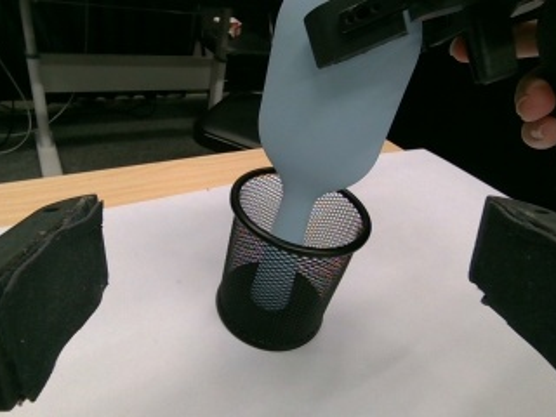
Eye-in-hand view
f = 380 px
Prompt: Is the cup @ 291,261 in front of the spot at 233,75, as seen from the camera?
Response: Yes.

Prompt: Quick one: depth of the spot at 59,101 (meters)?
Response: Roughly 1.810 m.

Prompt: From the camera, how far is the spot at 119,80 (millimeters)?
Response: Roughly 1567 mm.

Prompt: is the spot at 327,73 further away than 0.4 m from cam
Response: No.

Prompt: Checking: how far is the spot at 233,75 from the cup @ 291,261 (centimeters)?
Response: Roughly 209.8 cm.

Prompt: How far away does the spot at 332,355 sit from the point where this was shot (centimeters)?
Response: Roughly 27.1 cm.

